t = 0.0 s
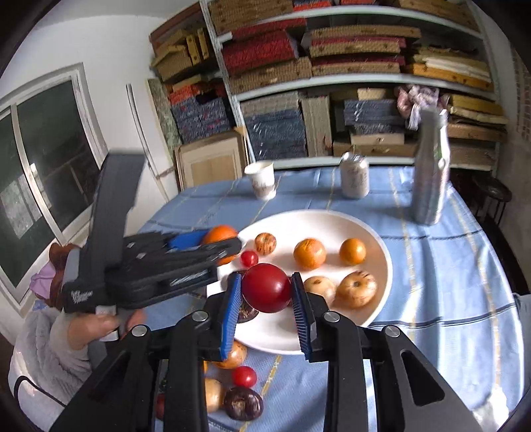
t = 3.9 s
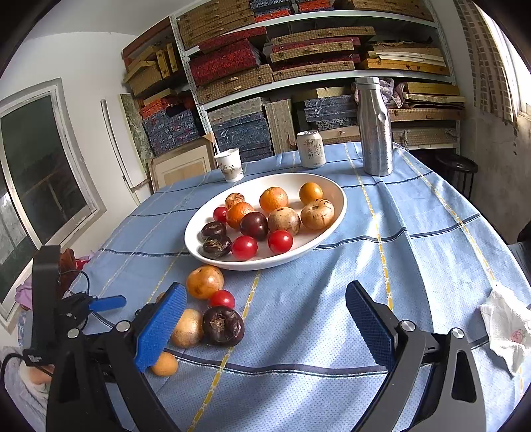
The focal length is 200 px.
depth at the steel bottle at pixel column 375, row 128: 0.334 m.
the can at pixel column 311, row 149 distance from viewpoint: 0.466 m.
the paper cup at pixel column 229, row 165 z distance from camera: 0.537 m.
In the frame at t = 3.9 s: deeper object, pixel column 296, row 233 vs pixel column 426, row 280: Pixel column 296, row 233.
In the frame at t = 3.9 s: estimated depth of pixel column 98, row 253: 0.427 m.
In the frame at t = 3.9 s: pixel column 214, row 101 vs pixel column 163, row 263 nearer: Pixel column 163, row 263.
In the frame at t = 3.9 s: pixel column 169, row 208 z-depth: 0.547 m.
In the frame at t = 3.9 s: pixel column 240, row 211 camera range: 0.308 m.
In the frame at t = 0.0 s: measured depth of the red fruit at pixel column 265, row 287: 0.113 m.
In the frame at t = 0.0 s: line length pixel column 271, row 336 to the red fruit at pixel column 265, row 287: 0.142 m.
